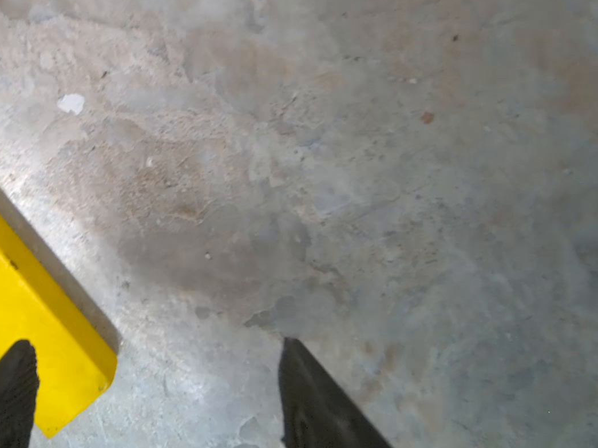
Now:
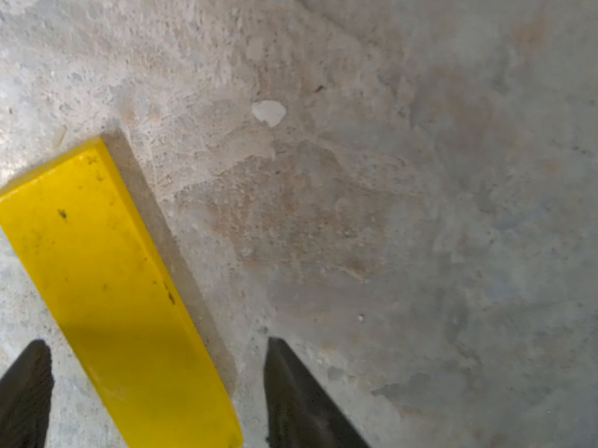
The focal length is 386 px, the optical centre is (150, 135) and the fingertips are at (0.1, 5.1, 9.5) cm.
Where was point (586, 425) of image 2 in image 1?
[484, 318]
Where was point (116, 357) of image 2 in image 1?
out of view
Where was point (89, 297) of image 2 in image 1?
out of view
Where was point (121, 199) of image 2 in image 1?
out of view
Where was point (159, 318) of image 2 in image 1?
[8, 283]
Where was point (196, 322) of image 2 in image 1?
[65, 289]
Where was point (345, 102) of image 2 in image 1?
[129, 78]
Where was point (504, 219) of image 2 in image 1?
[306, 136]
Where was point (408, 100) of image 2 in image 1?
[180, 62]
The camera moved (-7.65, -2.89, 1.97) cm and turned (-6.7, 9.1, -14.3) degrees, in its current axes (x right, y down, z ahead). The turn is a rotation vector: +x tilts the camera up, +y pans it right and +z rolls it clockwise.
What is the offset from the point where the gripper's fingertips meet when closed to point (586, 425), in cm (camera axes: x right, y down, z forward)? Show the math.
Match in image 1: (484, 318)
Lens distortion: small
Without the rotation = (484, 318) rotated by (6.7, -9.1, 14.3) degrees = (336, 308)
Parallax in x = 336 - 586 = -250 px
Pixels from centre = 336 - 150 = 186 px
Depth = (focal length * move right - pixels from centre * move ahead) / parallax = (386 * (-7.65) - 186 * 1.97) / (-250) = (-2952.9 - 366.42) / (-250) = -3319.32 / (-250) = 13.3 cm
Right of the camera ≈ 15.2 cm
Down from the camera ≈ 9.3 cm
From the fingertips = (right, down, depth) - fingertips = (15.2, 9.3, 13.3) - (0.1, 5.1, 9.5) = (15.1, 4.2, 3.8) cm
Between the fingers? no
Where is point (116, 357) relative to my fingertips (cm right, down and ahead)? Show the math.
Match in image 1: out of view, so can't triangulate
Depth by eye ≈ 10.1 cm
Right of the camera ≈ -0.9 cm
Down from the camera ≈ 5.4 cm
From the fingertips = (right, down, depth) - fingertips = (-0.9, 5.4, 10.1) - (0.1, 5.1, 9.5) = (-1.0, 0.3, 0.6) cm
Between the fingers? yes
